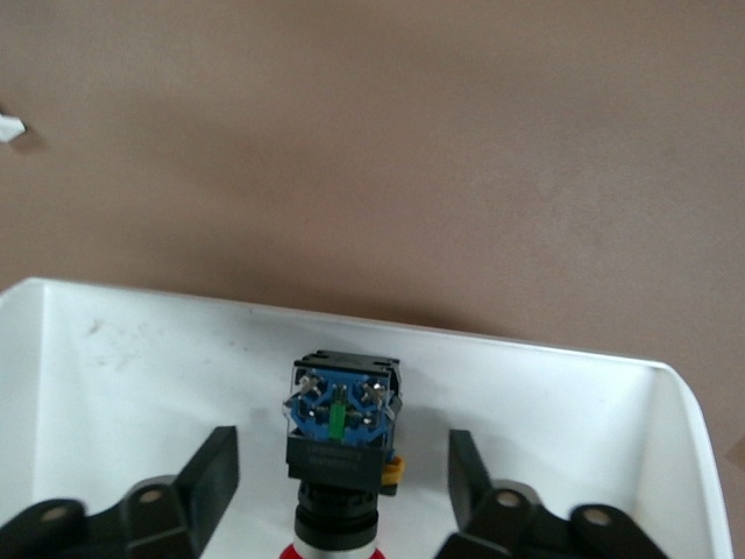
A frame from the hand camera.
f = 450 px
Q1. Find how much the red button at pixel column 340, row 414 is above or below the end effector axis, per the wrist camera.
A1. In the gripper's frame, the red button at pixel column 340, row 414 sits relative to its pointing line, up or down, at 0.4 inches up.

